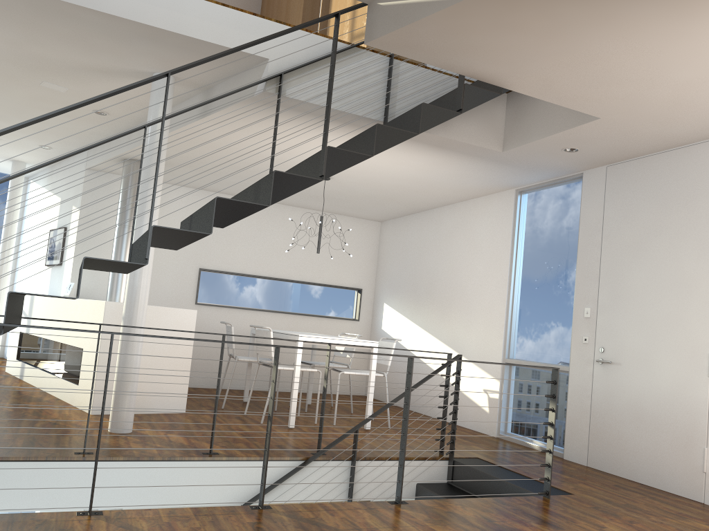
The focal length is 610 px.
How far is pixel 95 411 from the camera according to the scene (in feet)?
14.9

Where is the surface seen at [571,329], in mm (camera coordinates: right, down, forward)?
(1682, 372, 4757)

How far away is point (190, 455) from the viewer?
3.52 meters

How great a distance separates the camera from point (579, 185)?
4.87 meters

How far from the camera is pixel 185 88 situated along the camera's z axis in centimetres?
437

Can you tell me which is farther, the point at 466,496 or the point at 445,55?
the point at 466,496

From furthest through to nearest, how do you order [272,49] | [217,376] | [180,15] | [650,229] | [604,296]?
[217,376] > [604,296] > [650,229] > [272,49] > [180,15]

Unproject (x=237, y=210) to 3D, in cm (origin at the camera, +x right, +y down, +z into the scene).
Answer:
(-56, -34, 295)

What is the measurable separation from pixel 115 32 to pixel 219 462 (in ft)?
8.47

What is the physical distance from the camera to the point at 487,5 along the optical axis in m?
2.54

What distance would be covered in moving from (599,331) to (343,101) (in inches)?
95.5

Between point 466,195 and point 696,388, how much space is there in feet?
9.33

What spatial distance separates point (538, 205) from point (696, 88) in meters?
2.17

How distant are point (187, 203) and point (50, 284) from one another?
1777mm

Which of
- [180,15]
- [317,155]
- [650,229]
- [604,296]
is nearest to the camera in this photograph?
[317,155]

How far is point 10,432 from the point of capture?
3.67 meters

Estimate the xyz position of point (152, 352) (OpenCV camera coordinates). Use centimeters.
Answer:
(-159, 56, 482)

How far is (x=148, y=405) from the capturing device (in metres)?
4.80

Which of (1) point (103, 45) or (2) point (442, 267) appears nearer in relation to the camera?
(1) point (103, 45)

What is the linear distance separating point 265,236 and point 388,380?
2.21 meters

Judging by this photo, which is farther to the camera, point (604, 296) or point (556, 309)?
point (556, 309)

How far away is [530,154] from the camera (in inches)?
176

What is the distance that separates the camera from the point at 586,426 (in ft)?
14.5
